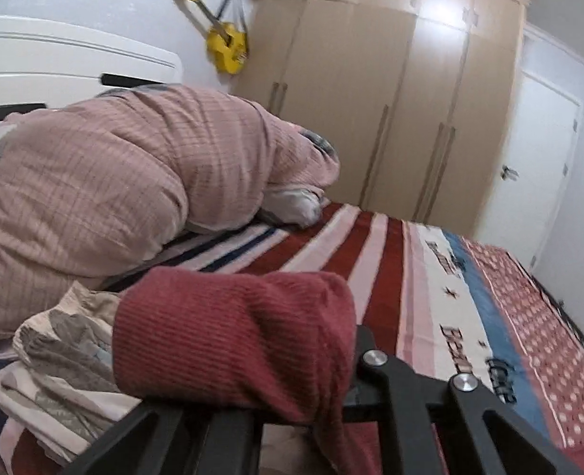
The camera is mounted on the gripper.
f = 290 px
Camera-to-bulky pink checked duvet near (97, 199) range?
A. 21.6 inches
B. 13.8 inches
B.
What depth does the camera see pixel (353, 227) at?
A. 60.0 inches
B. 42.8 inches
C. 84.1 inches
B.
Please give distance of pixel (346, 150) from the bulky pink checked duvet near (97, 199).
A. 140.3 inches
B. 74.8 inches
B.
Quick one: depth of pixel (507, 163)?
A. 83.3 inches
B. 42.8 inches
A.
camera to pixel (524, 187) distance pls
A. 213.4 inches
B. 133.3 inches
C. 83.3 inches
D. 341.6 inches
C.
